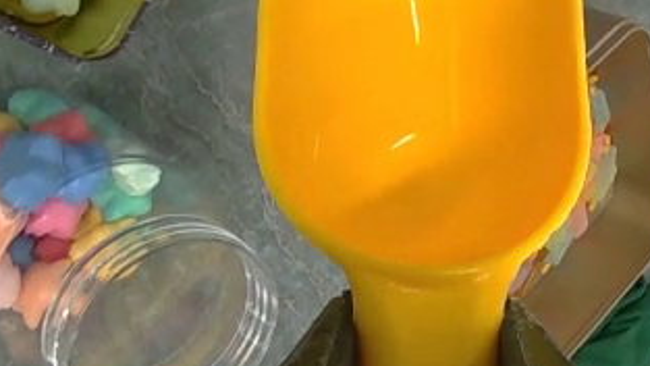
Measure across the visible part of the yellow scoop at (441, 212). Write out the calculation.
Physical size ≈ 3.9 cm
Edge pixels: (285, 212), (567, 212)
Size in the image = 567 − 285 = 282 px
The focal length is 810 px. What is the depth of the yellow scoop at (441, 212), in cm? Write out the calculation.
Distance = focal length × physical size / size in the image = 810 × 3.9 / 282 = 11.2 cm
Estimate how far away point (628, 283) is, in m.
0.547
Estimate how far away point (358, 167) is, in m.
0.113
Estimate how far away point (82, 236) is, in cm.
28.1
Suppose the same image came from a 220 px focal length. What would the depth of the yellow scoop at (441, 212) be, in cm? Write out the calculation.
Distance = focal length × physical size / size in the image = 220 × 3.9 / 282 = 3.0 cm
